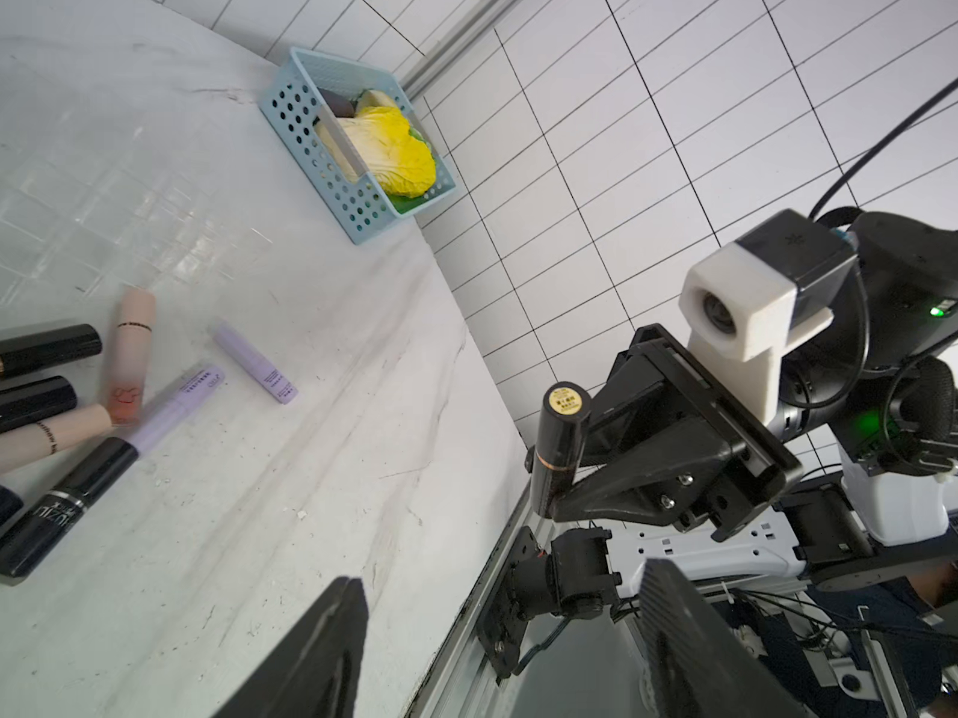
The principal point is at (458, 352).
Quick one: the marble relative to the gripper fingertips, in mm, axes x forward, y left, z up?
(327, 115, -69)
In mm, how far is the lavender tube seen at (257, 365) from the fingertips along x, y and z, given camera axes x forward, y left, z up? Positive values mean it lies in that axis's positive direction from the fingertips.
(257, 194, 45)
